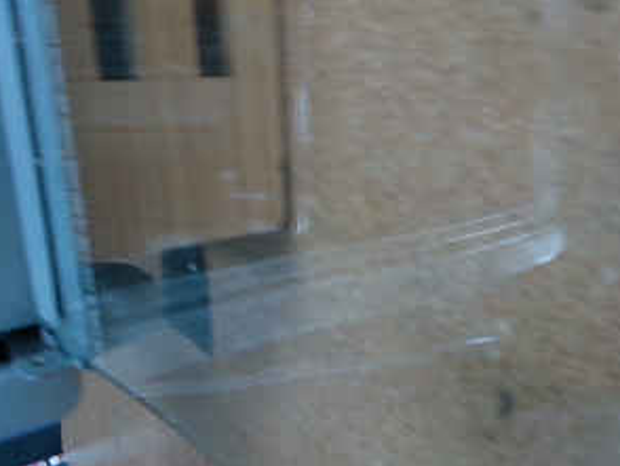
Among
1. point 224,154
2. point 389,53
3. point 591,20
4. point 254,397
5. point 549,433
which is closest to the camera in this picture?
point 591,20

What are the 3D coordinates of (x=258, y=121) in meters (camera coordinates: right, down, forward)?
(-0.014, -0.031, 0.179)

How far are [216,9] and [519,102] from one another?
0.287 ft

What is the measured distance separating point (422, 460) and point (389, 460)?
15 millimetres

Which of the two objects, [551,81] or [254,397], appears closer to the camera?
[551,81]

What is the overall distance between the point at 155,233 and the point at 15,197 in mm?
34

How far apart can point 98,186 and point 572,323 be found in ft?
0.373

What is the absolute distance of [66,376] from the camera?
0.533 ft

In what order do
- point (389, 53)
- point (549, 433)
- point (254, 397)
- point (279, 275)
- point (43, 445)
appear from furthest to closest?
point (43, 445) → point (254, 397) → point (279, 275) → point (389, 53) → point (549, 433)

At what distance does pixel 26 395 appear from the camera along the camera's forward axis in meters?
0.158

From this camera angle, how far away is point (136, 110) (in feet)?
0.534

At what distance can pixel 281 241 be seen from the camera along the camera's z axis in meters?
0.198

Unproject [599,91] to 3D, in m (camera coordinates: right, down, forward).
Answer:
(0.045, -0.022, 0.101)

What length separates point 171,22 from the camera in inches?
6.38

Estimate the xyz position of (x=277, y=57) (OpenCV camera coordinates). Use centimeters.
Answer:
(-0.9, -4.8, 17.7)

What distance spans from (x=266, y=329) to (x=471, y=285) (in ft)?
0.337

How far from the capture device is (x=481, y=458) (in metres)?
0.139

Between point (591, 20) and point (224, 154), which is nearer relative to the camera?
point (591, 20)

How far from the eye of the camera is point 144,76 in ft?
0.531

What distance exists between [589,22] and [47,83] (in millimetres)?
108

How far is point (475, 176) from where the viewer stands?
126 millimetres

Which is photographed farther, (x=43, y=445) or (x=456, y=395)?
(x=43, y=445)

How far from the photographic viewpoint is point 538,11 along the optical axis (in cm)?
10.7
